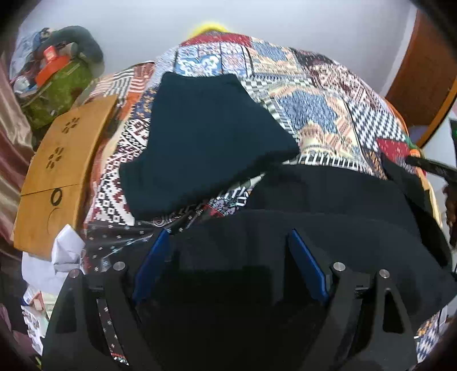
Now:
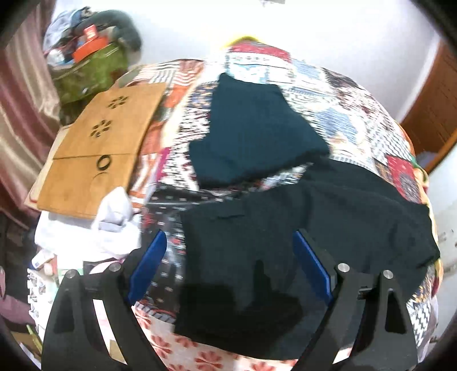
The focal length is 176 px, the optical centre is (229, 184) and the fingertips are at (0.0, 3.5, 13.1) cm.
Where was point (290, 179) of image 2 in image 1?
[243, 198]
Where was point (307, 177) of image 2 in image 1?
[258, 197]
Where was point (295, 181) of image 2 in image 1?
[246, 201]
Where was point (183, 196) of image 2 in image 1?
[119, 233]
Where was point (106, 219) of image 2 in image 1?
[60, 261]
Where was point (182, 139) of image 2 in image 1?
[114, 162]
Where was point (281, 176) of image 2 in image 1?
[234, 193]
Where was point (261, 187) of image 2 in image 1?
[207, 210]
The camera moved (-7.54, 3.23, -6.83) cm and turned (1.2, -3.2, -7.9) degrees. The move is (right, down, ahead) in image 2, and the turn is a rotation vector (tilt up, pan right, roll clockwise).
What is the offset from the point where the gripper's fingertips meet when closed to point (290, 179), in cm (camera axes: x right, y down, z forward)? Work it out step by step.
In image 1: (243, 198)
Lens distortion: too large to triangulate
Depth ≈ 28.2 cm
Right of the camera ≈ 10.3 cm
Down from the camera ≈ -0.8 cm
Offset = (right, down, depth) - fingertips = (10.3, -0.8, 28.2) - (0.0, 3.5, 13.1) = (10.3, -4.3, 15.1) cm
Between the fingers? no
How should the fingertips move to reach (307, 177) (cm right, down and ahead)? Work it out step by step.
In image 1: (258, 197)
Lens distortion: too large to triangulate
Depth ≈ 23.8 cm
Right of the camera ≈ 11.4 cm
Down from the camera ≈ -1.0 cm
Offset = (right, down, depth) - fingertips = (11.4, -1.0, 23.8) - (0.0, 3.5, 13.1) = (11.4, -4.5, 10.7) cm
Between the fingers? no
